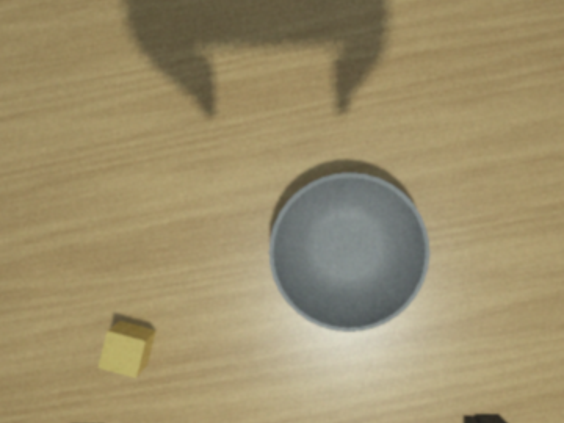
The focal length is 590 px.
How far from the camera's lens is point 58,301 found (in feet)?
1.455

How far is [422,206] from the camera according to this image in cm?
42.1

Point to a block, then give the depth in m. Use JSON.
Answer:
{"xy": [127, 348], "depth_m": 0.414}

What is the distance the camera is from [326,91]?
1.376 feet

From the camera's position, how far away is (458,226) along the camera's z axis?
1.378 feet

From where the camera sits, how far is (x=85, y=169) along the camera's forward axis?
435mm

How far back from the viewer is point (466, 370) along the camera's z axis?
42.7 cm

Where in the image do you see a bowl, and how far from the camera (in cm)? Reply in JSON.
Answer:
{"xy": [350, 253], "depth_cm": 42.2}

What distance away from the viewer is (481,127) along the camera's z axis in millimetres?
414

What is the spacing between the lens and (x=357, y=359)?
0.432 metres
